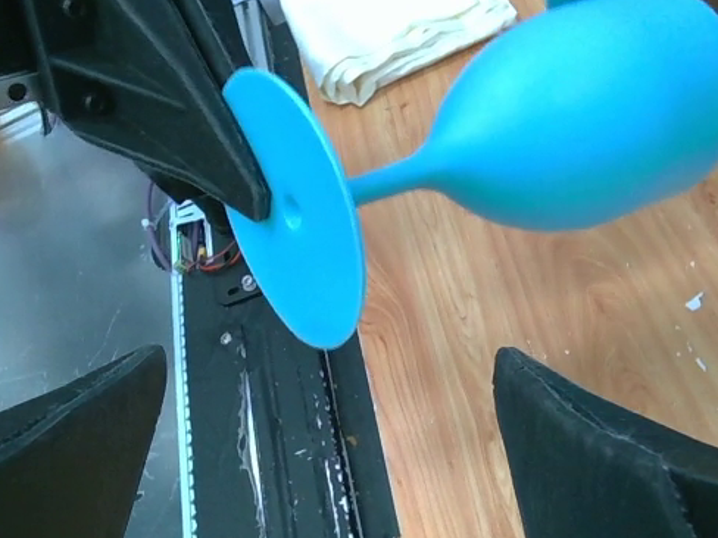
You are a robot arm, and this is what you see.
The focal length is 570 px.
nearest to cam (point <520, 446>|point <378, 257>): point <520, 446>
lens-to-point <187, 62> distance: 0.148 meters
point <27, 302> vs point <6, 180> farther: point <6, 180>
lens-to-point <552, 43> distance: 0.171 meters
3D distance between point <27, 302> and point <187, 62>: 0.529 meters
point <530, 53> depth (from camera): 0.172 meters
